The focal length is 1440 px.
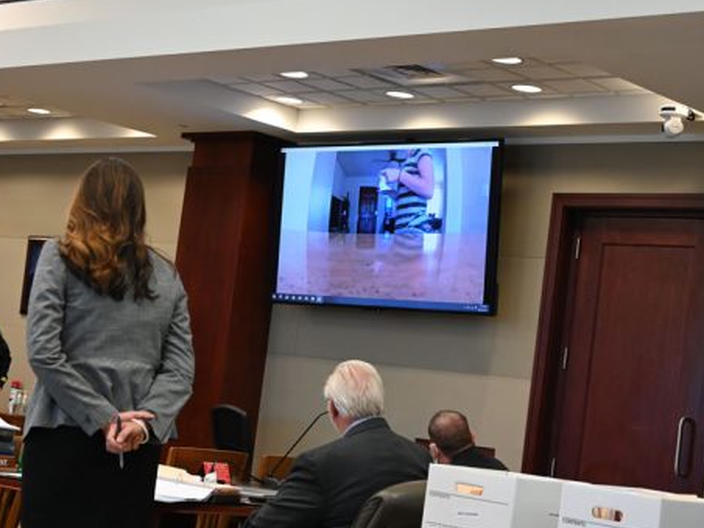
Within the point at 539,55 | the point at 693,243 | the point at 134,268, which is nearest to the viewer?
the point at 134,268

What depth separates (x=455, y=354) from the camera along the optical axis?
9.22m

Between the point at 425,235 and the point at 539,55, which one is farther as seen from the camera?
the point at 425,235

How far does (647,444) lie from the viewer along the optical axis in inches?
332

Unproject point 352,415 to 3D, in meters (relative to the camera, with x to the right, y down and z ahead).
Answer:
(0.00, 0.49, 4.72)

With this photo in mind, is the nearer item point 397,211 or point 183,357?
point 183,357

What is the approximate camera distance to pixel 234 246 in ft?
32.7

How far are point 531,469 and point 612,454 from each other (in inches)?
19.5

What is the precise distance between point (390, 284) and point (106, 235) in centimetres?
563

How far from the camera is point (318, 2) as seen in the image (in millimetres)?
6991

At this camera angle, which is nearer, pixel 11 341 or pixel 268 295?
pixel 268 295

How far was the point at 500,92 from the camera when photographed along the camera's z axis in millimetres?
8544

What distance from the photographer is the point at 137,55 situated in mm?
7671

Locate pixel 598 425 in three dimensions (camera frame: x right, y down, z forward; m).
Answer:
(1.48, 0.97, 8.68)

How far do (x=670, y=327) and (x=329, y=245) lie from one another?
7.69 feet

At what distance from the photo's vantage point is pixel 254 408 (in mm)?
10117

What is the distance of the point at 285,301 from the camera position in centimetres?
983

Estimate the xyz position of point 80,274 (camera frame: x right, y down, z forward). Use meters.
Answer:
(-0.70, 0.03, 3.71)

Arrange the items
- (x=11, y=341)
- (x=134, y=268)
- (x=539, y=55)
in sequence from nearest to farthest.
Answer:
(x=134, y=268), (x=539, y=55), (x=11, y=341)

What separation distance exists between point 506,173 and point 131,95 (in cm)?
243

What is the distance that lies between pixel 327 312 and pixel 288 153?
1131 mm

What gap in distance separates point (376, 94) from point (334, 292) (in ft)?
4.63

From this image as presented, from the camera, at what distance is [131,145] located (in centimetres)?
1130
